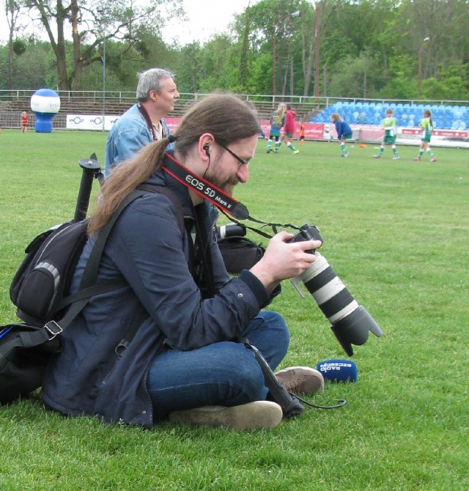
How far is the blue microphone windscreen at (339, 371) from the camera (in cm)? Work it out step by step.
Opposite edges: (316, 369), (357, 369)
Actual size ≈ 21.8 cm
Size in pixels = 357 - 316 = 41 px
Focal length ≈ 690 px
Distance from the camera = focal length · actual size / size in pixels = 690 · 21.8 / 41 = 366.9 cm
